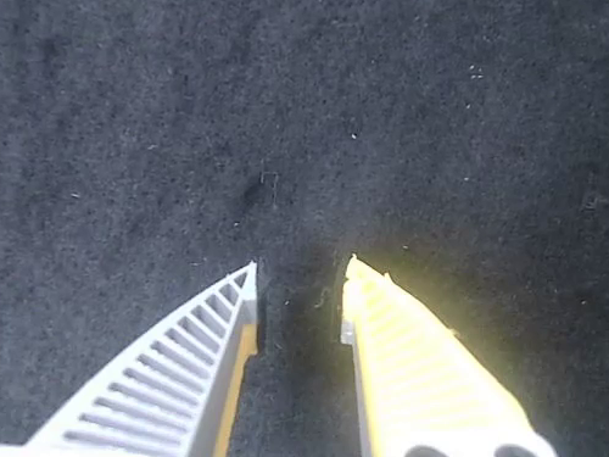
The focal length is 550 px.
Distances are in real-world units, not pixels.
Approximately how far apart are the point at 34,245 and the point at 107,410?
0.076 m

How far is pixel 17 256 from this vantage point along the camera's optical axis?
14.4cm

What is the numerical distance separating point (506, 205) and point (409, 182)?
0.081 ft

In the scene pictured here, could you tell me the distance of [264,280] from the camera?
139 millimetres

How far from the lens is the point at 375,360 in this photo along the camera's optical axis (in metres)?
0.098

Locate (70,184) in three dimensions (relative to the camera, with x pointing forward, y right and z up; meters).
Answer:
(0.142, -0.059, 0.011)

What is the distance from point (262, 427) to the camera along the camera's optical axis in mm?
141

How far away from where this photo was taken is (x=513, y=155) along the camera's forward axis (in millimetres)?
137

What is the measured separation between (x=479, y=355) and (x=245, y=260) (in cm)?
6.3

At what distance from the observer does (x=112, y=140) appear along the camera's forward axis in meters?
0.141

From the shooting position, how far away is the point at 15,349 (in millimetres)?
144

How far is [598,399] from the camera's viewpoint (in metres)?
0.138

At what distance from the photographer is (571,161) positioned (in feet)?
0.448

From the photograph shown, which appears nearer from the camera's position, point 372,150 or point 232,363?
point 232,363

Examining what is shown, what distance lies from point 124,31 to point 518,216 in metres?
0.110

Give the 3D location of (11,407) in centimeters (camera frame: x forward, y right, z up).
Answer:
(14.4, -7.4, -4.5)

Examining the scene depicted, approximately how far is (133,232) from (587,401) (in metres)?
0.121

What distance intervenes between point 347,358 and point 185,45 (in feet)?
0.291

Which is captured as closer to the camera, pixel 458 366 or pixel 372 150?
pixel 458 366

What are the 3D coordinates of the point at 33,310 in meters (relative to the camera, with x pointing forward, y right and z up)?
(0.143, -0.068, -0.020)

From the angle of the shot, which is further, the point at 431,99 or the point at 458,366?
the point at 431,99
